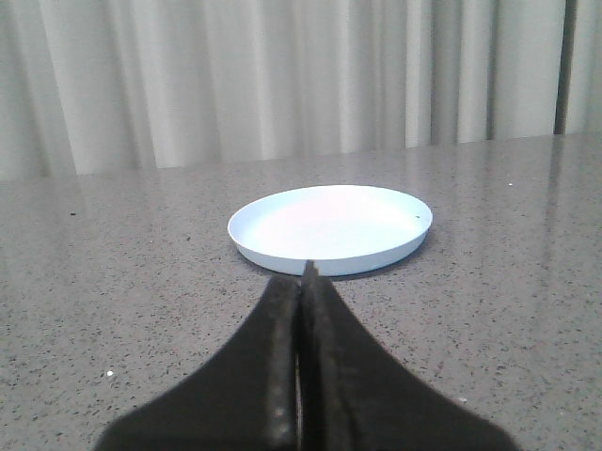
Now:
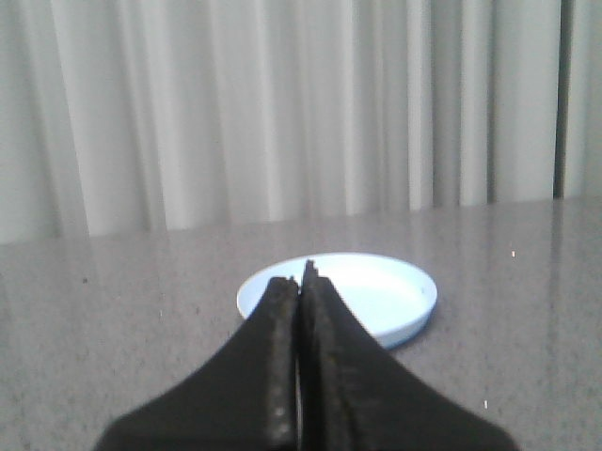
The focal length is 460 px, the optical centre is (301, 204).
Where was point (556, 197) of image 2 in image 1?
[556, 133]
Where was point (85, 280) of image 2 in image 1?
[72, 214]
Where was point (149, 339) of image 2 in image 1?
[138, 264]
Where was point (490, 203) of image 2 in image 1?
[488, 140]
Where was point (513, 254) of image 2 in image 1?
[510, 184]
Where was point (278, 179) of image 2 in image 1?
[271, 116]
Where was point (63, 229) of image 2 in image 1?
[50, 168]
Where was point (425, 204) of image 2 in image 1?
[422, 142]
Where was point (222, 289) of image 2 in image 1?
[213, 220]
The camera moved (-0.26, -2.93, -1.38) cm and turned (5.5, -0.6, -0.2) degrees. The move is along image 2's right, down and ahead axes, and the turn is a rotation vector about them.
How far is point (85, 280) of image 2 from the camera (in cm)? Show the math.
In image 1: (72, 214)
Lens distortion: small
Corrected for the turn = (72, 214) rotated by (-5.5, 0.6, 0.2) degrees = (76, 257)
Shift in y = 257 - 280 = -23 px
Pixels from centre = 257 - 204 = 53 px
Depth = (focal length * move down - pixels from centre * move ahead) / shift = (460 * (-2.93) - 53 * (-1.38)) / (-23) = (-1347.8 - (-73.14)) / (-23) = -1274.66 / (-23) = 55.4 cm
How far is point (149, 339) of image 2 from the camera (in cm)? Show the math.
In image 1: (138, 264)
Lens distortion: small
Corrected for the turn = (138, 264) rotated by (-5.5, 0.6, 0.2) degrees = (140, 309)
Shift in y = 309 - 339 = -30 px
Pixels from centre = 309 - 204 = 105 px
Depth = (focal length * move down - pixels from centre * move ahead) / shift = (460 * (-2.93) - 105 * (-1.38)) / (-30) = (-1347.8 - (-144.9)) / (-30) = -1202.9 / (-30) = 40.1 cm
